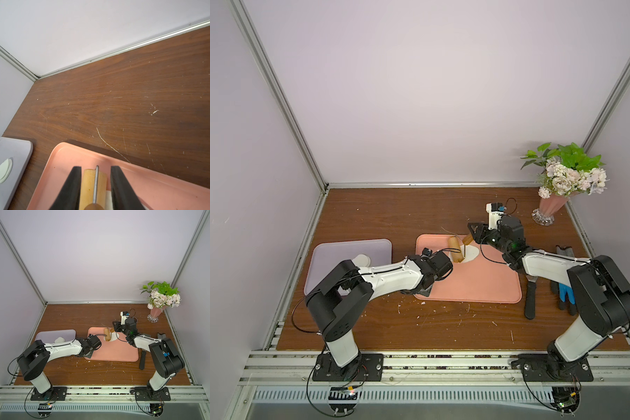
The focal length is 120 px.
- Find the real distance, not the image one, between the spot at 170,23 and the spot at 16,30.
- 54.0 cm.
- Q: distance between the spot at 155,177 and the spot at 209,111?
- 12.2 cm.
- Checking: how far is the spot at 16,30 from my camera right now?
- 44.1 cm.
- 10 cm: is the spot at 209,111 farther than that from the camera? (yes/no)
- Yes.
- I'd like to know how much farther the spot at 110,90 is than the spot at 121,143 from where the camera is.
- 8.5 cm.
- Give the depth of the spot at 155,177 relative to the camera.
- 17.9 cm.
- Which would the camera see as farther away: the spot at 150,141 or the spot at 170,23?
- The spot at 170,23.
